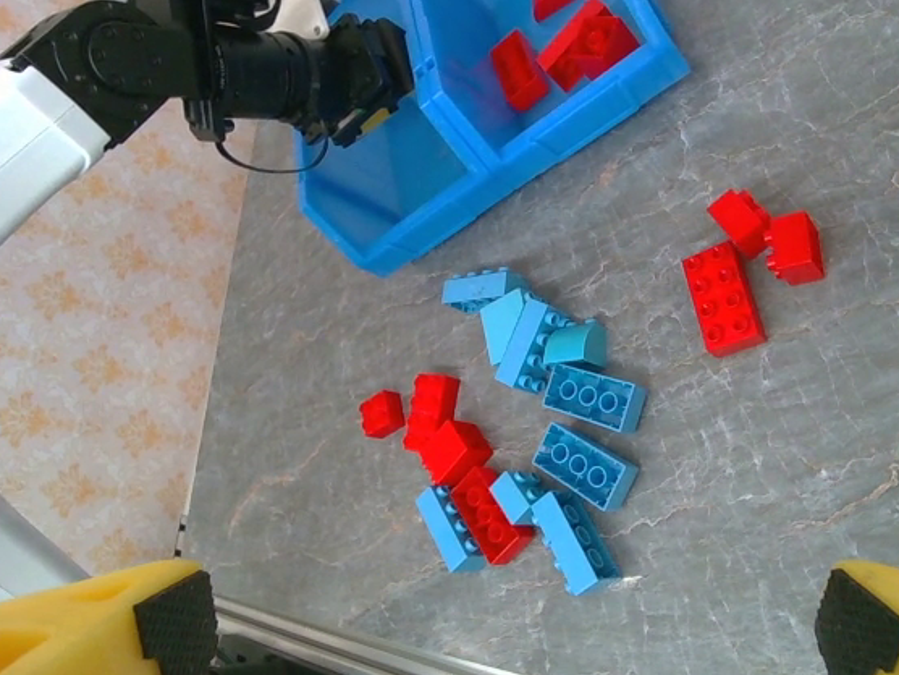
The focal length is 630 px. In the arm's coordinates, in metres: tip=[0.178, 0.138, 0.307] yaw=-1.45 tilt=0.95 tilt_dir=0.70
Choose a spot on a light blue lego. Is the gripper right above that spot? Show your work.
Light blue lego: at (594, 397)
Spot straight below the gripper: (873, 552)
Error right in the picture ≈ -0.145 m
Error up in the picture ≈ 0.097 m
Picture right, in the arm's axes = (cos(yaw), sin(yaw)) = (cos(-1.45), sin(-1.45)) = (0.121, -0.993)
Picture up, in the arm's axes = (-sin(yaw), cos(yaw)) = (0.993, 0.121)
Move = error right * picture right + error up * picture up = -0.145 * (0.121, -0.993) + 0.097 * (0.993, 0.121) = (0.079, 0.156) m
Target = tip + move = (0.178, 0.138) + (0.079, 0.156) = (0.257, 0.294) m
Distance to move = sqrt(0.079^2 + 0.156^2) = 0.175 m
Lined up (within 0.02 m)? 0.175 >= 0.02, so no
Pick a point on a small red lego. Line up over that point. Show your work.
Small red lego: at (794, 259)
Spot straight below the gripper: (873, 552)
Error right in the picture ≈ -0.010 m
Error up in the picture ≈ 0.154 m
Picture right, in the arm's axes = (cos(yaw), sin(yaw)) = (cos(-1.45), sin(-1.45)) = (0.121, -0.993)
Picture up, in the arm's axes = (-sin(yaw), cos(yaw)) = (0.993, 0.121)
Move = error right * picture right + error up * picture up = -0.010 * (0.121, -0.993) + 0.154 * (0.993, 0.121) = (0.152, 0.029) m
Target = tip + move = (0.178, 0.138) + (0.152, 0.029) = (0.330, 0.167) m
Distance to move = sqrt(0.152^2 + 0.029^2) = 0.155 m
Already lined up (within 0.02 m)? 0.155 >= 0.02, so no
